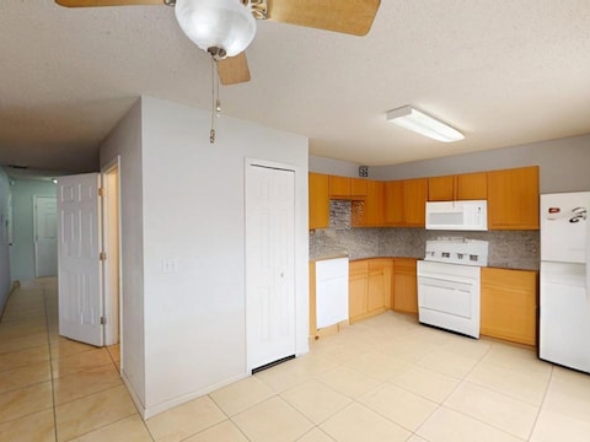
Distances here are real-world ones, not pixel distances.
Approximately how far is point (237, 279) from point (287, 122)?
5.02 ft

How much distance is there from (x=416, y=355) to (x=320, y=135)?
260 centimetres

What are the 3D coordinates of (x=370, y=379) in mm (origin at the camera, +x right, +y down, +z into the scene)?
(688, 1456, 2791)

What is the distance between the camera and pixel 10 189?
6.33 meters

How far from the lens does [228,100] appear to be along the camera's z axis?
2.29m

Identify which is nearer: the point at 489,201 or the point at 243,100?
the point at 243,100

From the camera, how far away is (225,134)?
2.65 meters

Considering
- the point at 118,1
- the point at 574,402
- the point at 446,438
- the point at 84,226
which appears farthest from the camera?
the point at 84,226

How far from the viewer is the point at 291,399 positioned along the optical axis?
2.48 meters

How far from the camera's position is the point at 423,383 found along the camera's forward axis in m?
2.74

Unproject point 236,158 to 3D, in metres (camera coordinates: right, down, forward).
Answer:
(-0.53, -0.56, 2.72)

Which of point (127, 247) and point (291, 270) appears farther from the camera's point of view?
point (291, 270)

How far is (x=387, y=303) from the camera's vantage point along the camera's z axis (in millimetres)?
4877

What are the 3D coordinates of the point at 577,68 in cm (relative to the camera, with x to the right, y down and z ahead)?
(170, -92, 187)

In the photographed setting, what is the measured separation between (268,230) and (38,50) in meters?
2.07

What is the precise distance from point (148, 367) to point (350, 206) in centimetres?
350

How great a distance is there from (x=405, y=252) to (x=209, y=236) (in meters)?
3.53

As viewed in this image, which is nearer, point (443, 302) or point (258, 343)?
point (258, 343)

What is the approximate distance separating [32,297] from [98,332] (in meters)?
3.27

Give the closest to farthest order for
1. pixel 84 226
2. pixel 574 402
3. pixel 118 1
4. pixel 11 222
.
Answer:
pixel 118 1 → pixel 574 402 → pixel 84 226 → pixel 11 222

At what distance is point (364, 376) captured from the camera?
286 cm

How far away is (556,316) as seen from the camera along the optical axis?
10.1 ft

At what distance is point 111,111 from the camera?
247 centimetres
